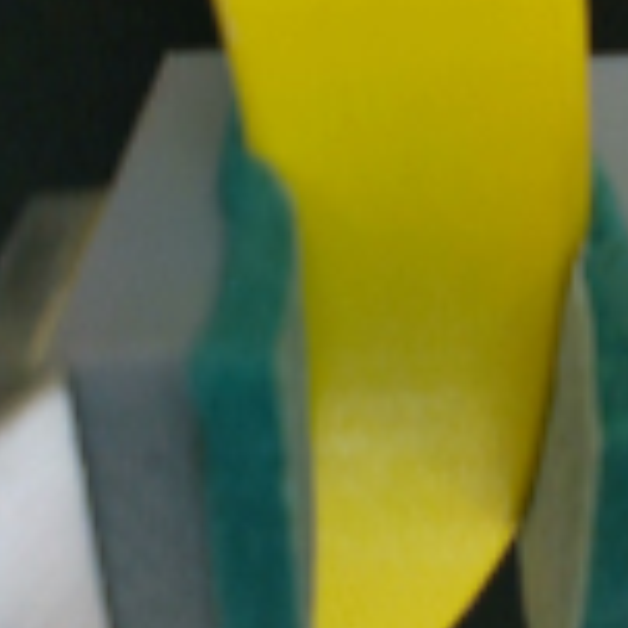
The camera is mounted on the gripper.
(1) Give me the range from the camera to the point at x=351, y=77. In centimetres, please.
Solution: about 6.0 centimetres
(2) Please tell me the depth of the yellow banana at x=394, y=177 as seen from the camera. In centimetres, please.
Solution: about 6.2 centimetres
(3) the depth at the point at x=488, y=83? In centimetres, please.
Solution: about 6.0 centimetres
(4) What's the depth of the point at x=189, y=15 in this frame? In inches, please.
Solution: about 4.0 inches
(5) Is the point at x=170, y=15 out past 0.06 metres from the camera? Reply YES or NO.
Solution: YES
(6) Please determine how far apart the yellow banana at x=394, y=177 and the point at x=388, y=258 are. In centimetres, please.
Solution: about 0.5 centimetres
